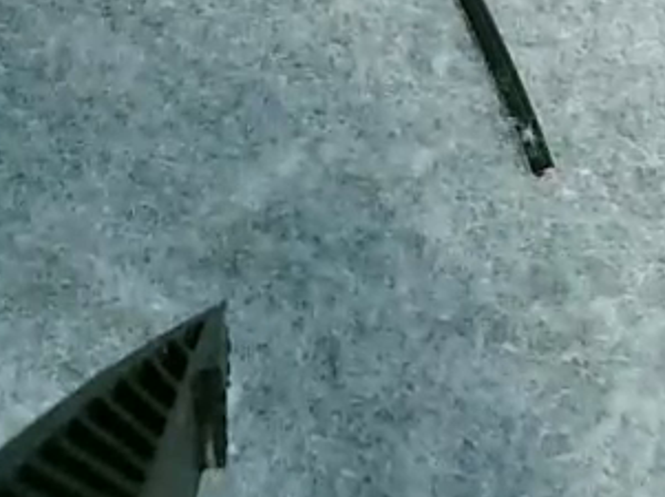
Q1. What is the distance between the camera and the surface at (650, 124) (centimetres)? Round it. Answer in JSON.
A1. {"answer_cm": 19}

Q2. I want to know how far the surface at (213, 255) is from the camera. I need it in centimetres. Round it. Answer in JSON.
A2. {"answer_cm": 18}

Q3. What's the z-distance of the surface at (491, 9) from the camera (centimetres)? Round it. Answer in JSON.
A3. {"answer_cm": 20}

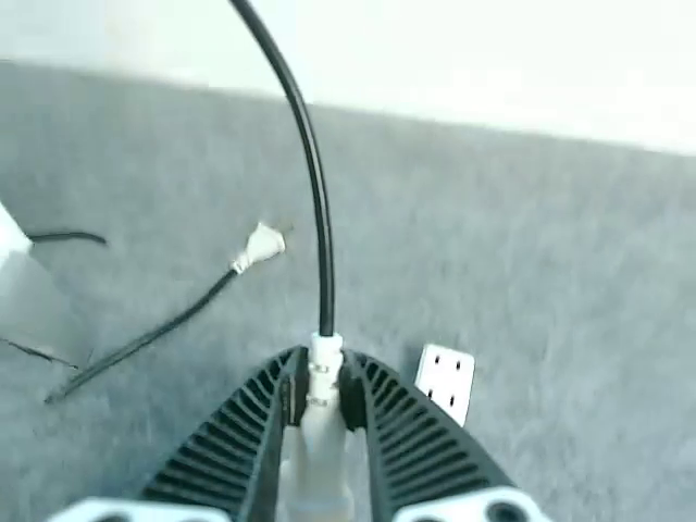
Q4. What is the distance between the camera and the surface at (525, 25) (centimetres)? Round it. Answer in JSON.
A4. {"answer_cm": 42}

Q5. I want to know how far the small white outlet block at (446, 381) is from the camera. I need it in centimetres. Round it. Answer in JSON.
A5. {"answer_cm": 27}

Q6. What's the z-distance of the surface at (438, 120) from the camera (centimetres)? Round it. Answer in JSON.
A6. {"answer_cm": 47}

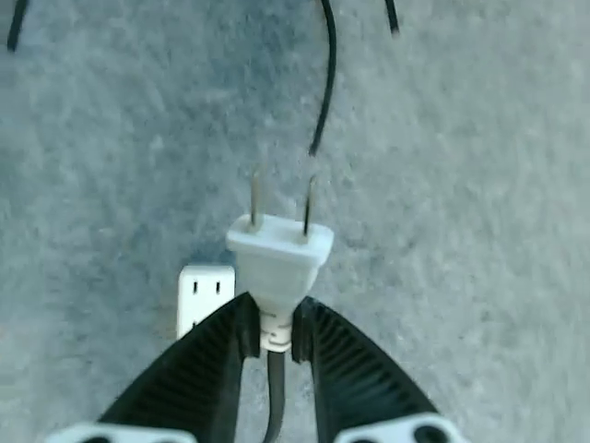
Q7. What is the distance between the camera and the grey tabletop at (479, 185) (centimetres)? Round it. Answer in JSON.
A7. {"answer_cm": 26}

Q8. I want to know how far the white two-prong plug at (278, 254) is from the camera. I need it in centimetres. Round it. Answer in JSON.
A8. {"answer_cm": 11}

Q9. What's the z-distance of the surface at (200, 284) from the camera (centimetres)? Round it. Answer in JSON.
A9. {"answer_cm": 23}

